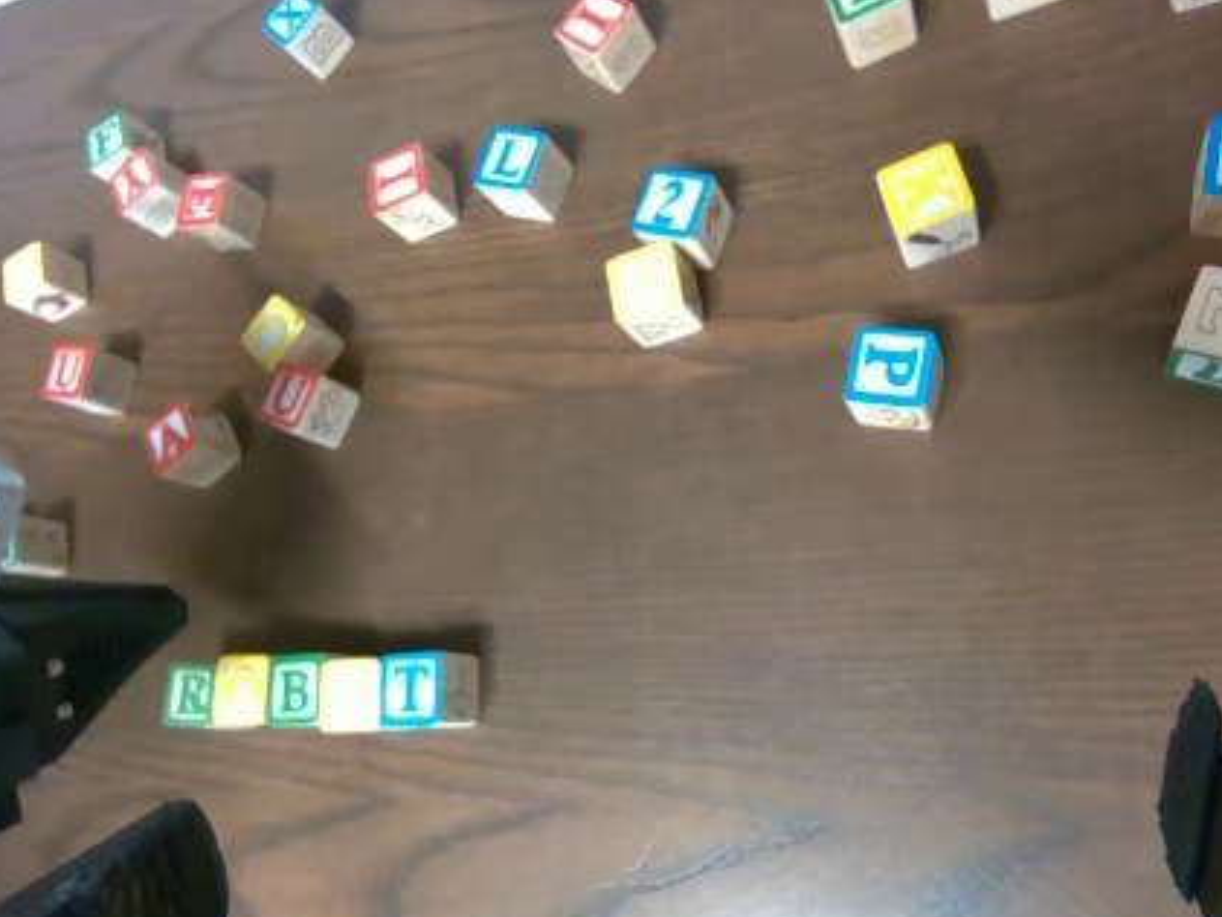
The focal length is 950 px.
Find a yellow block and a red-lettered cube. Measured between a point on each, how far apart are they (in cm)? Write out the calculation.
Yellow block: pixel (921, 184), depth ≈ 35.4 cm
Red-lettered cube: pixel (410, 184), depth ≈ 44.4 cm
Difference in the image plane ≈ 21.9 cm
Depth difference = 44.4 - 35.4 = 9.0 cm
Distance = √(difference in the image plane² + depth difference²) = √(21.9² + 9.0²) = 23.7 cm
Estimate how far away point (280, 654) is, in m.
0.45
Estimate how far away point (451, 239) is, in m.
0.47
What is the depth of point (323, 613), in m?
0.45
